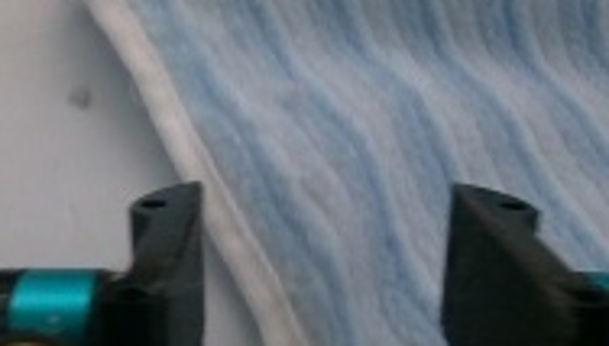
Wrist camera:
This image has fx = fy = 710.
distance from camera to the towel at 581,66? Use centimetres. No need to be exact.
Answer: Around 18 cm.
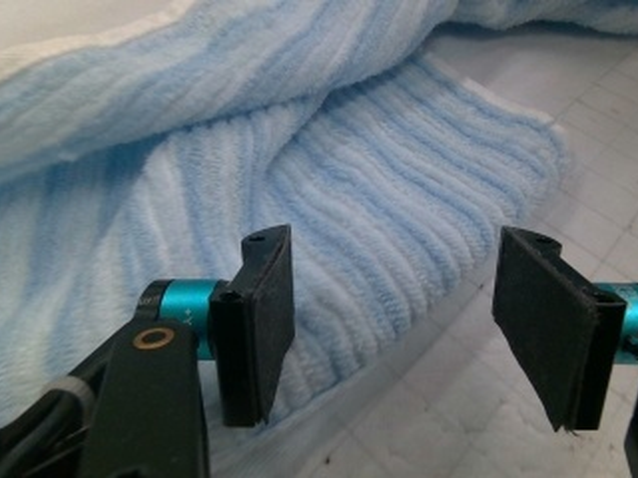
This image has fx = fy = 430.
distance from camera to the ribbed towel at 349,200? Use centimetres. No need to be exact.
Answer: Around 13 cm.
